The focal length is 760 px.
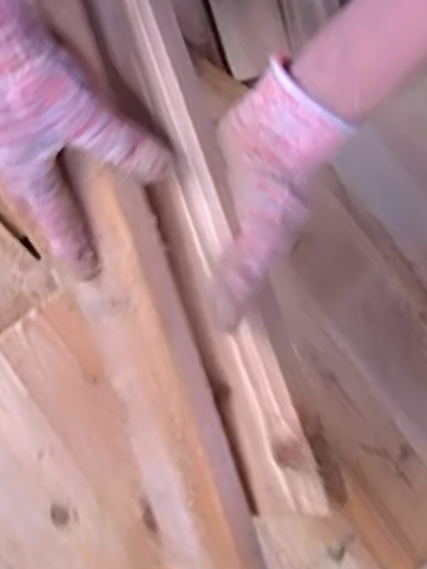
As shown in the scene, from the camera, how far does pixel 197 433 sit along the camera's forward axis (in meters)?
0.46

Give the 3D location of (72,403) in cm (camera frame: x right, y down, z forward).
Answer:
(-12.0, 9.9, 65.9)

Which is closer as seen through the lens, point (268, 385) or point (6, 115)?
point (6, 115)

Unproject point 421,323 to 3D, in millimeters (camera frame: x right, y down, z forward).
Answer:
(182, 32, 685)

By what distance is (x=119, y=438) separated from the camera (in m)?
0.66

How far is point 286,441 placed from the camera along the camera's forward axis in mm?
450

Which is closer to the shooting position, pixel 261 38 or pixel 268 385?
pixel 268 385

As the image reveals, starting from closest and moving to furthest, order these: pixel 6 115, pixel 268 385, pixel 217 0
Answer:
pixel 6 115, pixel 268 385, pixel 217 0

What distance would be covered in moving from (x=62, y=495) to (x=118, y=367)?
8.15 inches

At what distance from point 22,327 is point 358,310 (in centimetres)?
29.2

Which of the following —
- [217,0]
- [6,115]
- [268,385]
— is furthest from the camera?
[217,0]

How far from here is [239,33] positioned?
3.162 feet

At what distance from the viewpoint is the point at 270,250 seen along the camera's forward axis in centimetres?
42.0

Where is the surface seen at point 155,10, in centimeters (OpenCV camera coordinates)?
(-3.5, -16.5, 44.3)

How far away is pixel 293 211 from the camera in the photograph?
42.3cm

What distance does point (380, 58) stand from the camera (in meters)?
0.39

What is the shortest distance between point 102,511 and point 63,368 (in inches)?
4.74

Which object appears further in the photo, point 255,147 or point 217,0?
point 217,0

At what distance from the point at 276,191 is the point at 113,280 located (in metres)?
0.12

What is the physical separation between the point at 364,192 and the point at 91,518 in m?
0.37

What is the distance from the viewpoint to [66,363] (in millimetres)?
660

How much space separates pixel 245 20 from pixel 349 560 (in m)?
0.65

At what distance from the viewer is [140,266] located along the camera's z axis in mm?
446
